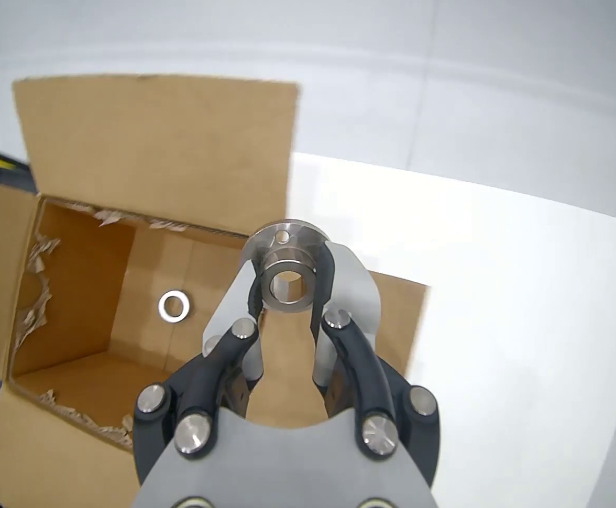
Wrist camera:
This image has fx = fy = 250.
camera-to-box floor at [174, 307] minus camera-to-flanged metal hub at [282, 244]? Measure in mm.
280 mm

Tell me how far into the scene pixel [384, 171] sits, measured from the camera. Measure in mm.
378 mm

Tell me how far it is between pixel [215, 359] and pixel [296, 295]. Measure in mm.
58 mm

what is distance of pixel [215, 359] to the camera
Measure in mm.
74 mm

